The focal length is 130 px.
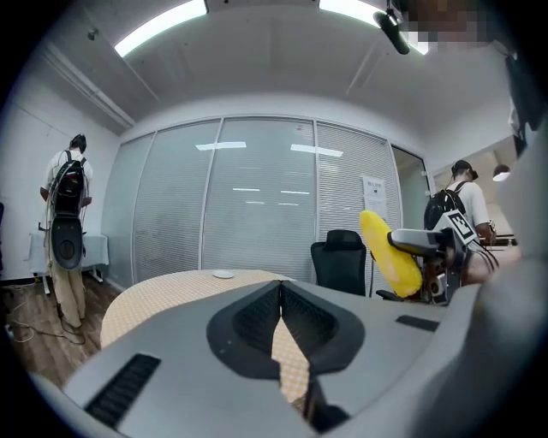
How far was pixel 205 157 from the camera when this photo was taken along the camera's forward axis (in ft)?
4.010

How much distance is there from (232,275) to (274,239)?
0.488 metres

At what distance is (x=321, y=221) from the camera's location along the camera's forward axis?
3.849 feet

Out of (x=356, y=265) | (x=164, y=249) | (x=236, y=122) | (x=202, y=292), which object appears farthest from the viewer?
(x=236, y=122)

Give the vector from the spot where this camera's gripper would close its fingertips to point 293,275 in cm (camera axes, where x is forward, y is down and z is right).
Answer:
(101.5, 47.6, 15.1)

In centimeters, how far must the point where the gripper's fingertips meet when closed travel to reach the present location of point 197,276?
89.6

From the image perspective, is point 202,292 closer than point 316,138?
Yes

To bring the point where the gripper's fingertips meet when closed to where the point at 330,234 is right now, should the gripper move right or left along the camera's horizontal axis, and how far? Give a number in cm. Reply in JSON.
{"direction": "right", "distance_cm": 43.1}

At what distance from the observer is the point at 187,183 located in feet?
3.892

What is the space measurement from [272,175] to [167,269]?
1.486m

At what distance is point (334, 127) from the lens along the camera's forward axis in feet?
4.295

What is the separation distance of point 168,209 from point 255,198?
0.972 m

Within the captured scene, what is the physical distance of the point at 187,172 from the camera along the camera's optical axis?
3.936 ft

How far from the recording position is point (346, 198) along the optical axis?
47.51 inches

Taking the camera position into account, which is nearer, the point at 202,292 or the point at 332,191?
the point at 202,292

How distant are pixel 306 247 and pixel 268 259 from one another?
36.2 cm

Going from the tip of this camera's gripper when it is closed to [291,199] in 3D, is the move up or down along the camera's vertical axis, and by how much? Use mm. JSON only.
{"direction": "up", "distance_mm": 223}

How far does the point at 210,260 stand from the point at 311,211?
1.069 metres

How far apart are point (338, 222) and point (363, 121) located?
1.516 m

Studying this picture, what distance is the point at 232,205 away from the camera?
46.43 inches

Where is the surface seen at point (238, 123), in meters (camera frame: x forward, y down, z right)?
(1.285, -1.108, -0.441)

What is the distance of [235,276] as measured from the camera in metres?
0.841

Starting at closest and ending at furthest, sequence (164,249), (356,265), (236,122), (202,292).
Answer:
1. (202,292)
2. (356,265)
3. (164,249)
4. (236,122)

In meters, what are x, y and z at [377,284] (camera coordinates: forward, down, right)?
(1.114, 0.738, 1.114)

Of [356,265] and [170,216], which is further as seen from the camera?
[170,216]

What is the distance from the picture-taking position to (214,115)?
4.154 ft

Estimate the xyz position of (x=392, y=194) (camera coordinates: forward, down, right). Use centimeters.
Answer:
(123.1, -28.0, 140.4)
